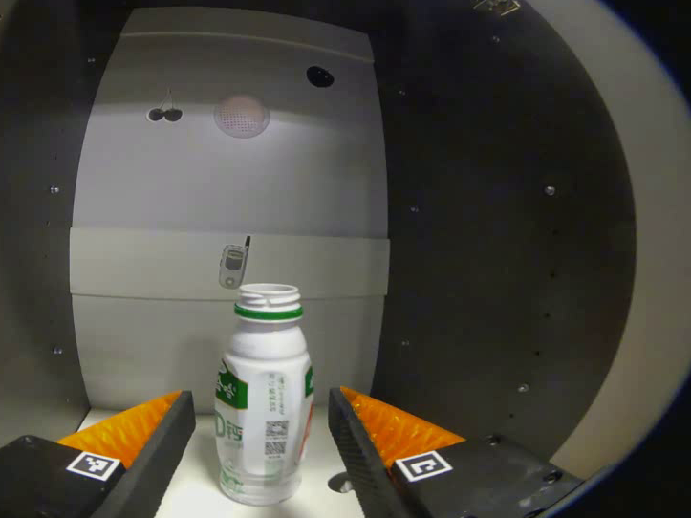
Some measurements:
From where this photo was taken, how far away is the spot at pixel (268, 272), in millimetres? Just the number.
302
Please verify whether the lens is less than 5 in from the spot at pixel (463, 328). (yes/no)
No
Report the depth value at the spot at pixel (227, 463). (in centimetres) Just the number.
15.9
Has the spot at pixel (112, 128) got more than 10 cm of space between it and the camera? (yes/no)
Yes
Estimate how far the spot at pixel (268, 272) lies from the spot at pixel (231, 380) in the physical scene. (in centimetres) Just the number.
16.3
